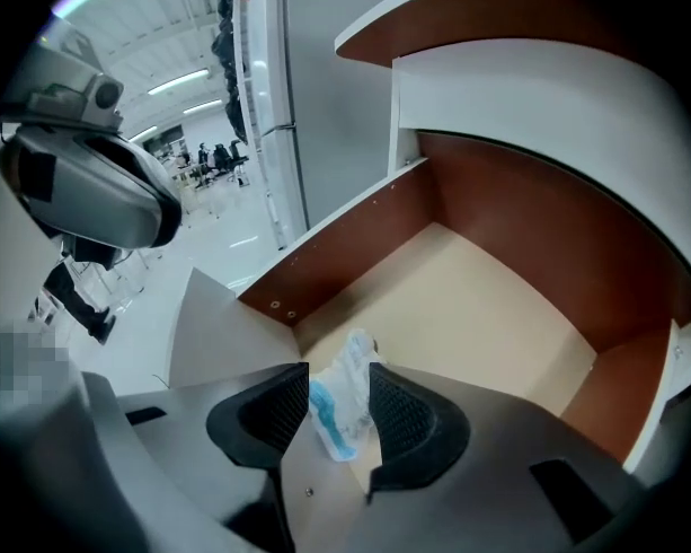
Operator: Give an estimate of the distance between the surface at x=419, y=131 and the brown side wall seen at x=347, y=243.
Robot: 15.8cm.
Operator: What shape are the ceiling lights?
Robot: They are long, thin strips.
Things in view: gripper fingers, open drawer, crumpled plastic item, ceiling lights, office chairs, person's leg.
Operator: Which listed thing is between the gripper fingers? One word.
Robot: Plastic
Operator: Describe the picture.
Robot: A two-fingered gripper holds a crumpled white and blue item over an open compartment with brown sides and a beige base, in a bright white room with chairs in the background.
